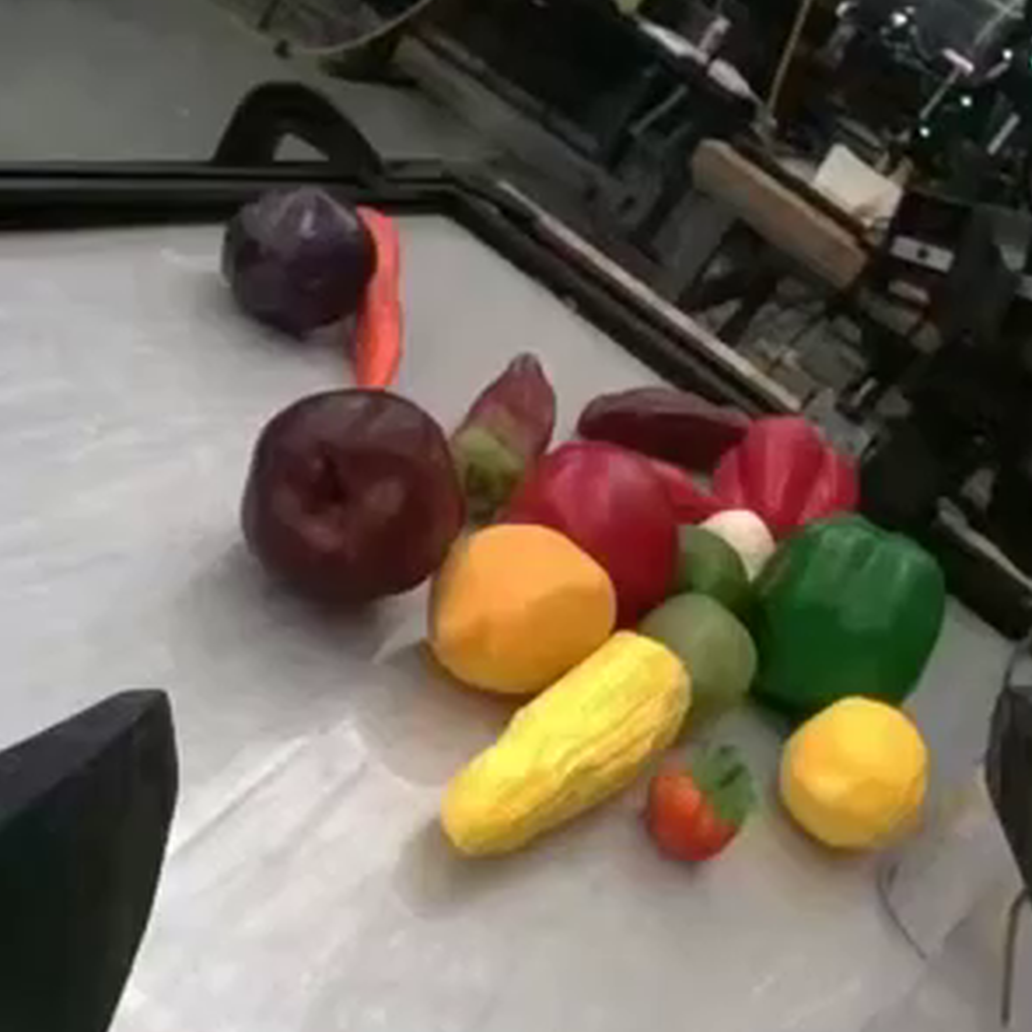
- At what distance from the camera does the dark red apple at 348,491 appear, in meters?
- It's 0.336 m away.
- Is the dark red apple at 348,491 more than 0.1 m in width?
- no
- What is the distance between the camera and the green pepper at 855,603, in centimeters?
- 43.5 cm from the camera.
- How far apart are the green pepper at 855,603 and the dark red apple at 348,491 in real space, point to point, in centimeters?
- Just about 21.2 cm.
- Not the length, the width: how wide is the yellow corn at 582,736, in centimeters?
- About 3.4 cm across.
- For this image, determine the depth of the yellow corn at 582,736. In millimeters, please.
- Depth: 329 mm.
